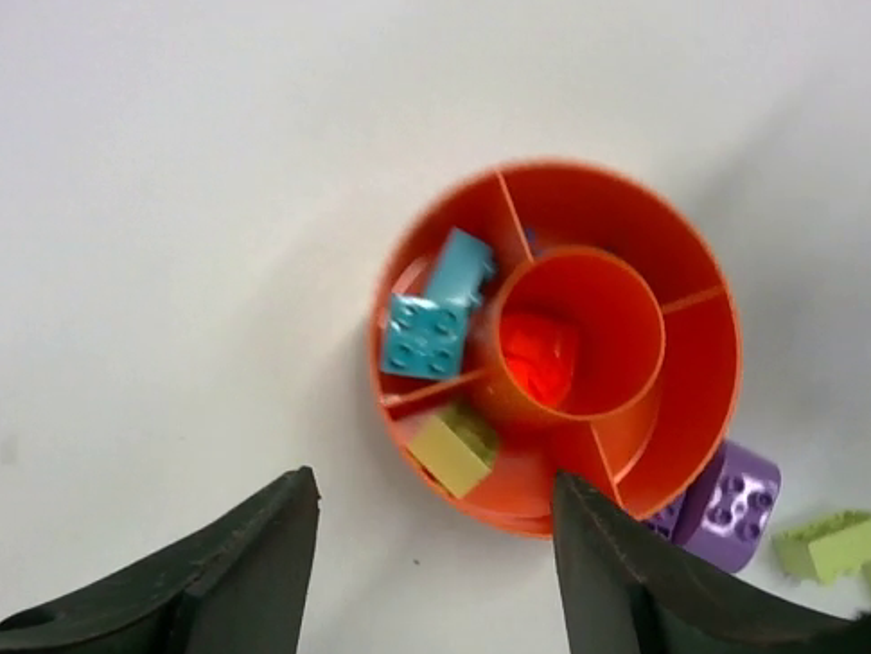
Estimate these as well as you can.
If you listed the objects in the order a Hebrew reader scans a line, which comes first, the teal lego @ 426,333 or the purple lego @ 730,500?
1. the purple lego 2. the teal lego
1
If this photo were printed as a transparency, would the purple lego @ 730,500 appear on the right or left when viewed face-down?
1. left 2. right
1
